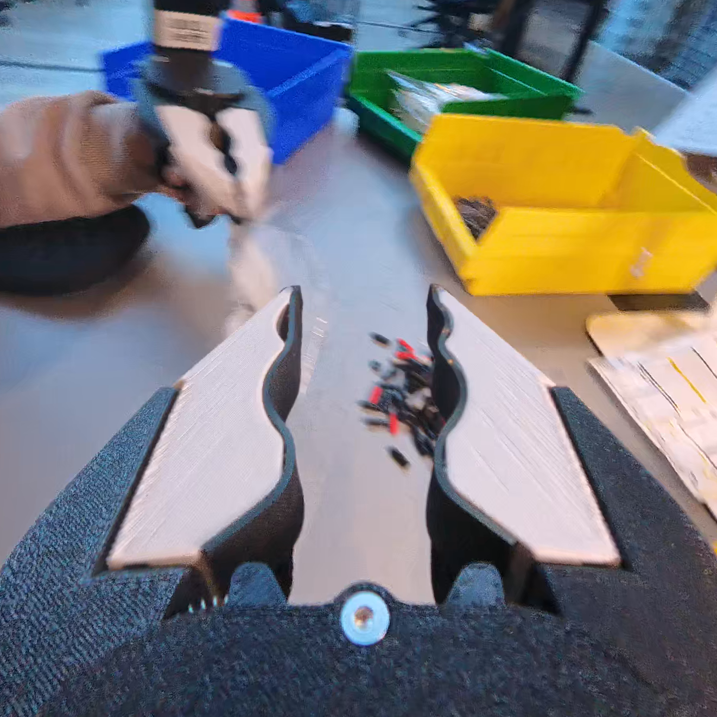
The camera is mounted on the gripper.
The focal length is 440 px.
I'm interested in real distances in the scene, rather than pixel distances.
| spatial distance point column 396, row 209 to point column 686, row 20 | 572.1 centimetres. |
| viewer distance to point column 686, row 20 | 403.6 centimetres. |
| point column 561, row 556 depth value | 6.3 centimetres. |
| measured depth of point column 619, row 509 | 6.9 centimetres. |
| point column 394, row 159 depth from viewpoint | 62.2 centimetres. |
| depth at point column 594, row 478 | 7.3 centimetres. |
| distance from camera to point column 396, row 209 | 52.6 centimetres. |
